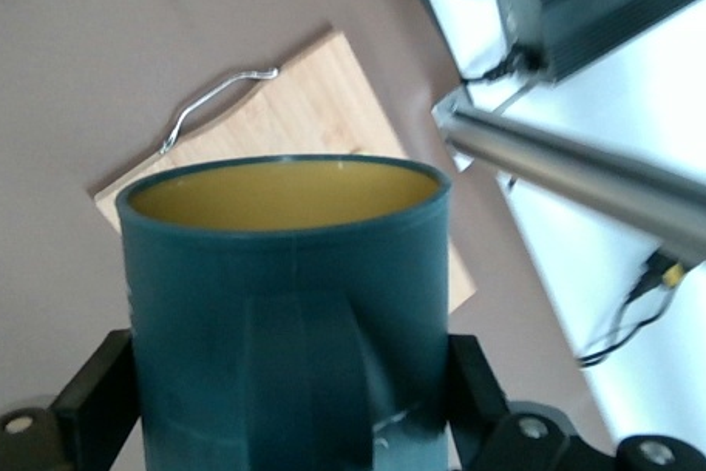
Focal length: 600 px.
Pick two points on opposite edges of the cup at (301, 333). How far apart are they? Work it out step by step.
True span: about 6.5 cm
Opposite edges: (133, 333), (447, 333)
Span in the image = 447 - 133 = 314 px
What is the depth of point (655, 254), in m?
0.811
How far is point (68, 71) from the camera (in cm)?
43.1
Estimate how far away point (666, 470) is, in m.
0.095
